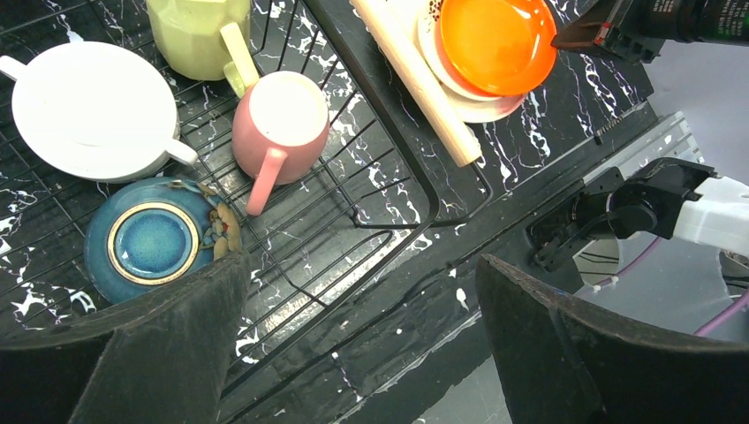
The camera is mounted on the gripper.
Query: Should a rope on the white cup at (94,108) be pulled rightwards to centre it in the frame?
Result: Yes.
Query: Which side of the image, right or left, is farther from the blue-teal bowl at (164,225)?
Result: Right.
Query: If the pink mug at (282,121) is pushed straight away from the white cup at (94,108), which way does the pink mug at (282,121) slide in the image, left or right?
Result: Right.
